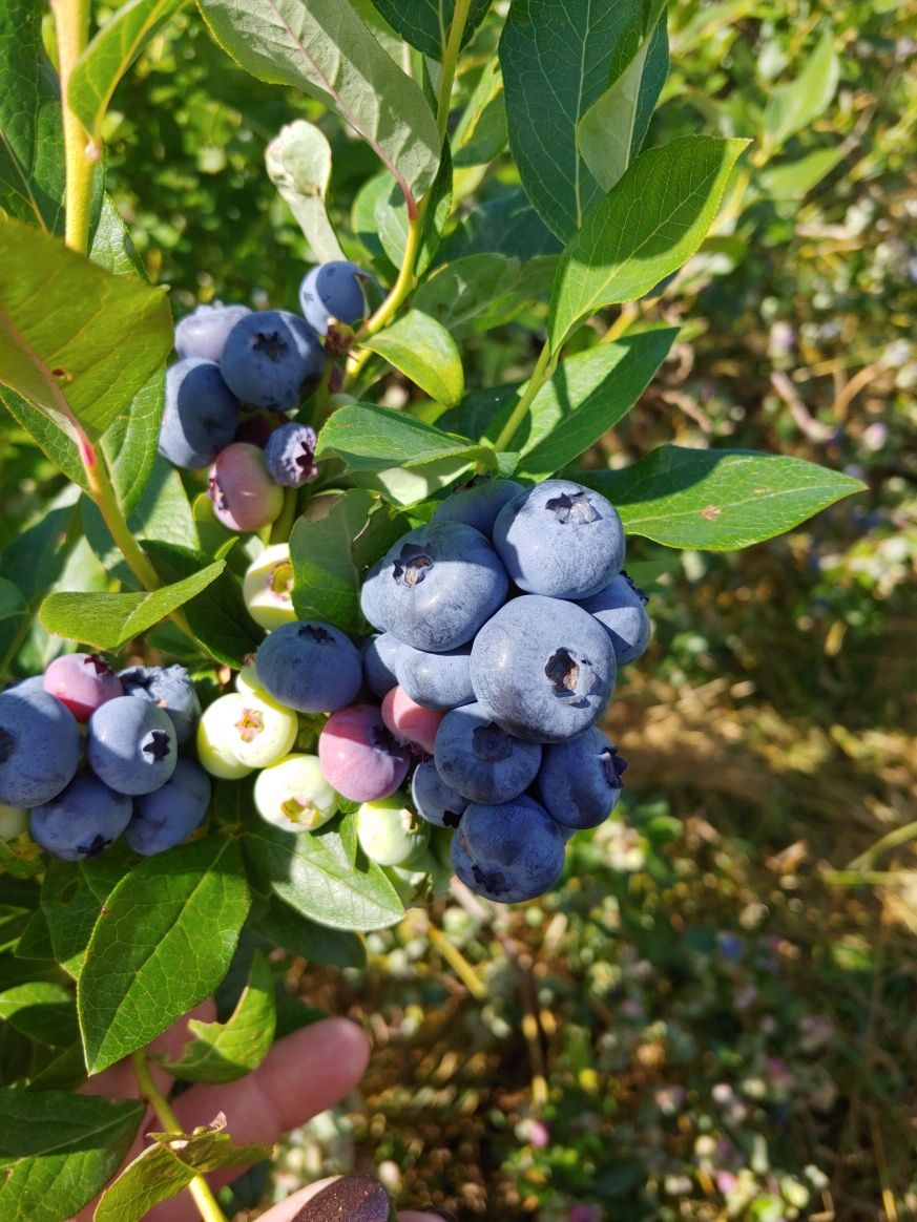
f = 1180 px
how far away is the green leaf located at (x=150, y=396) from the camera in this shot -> 16.7 centimeters
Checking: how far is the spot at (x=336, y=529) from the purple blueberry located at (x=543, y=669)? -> 4.0 centimeters
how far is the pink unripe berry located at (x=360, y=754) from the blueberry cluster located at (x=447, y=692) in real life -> 2.0 centimeters
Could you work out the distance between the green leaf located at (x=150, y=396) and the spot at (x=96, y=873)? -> 7.1 centimeters
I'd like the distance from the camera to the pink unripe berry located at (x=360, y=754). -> 16.2 centimeters
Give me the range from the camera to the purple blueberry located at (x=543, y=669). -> 13.8 centimeters
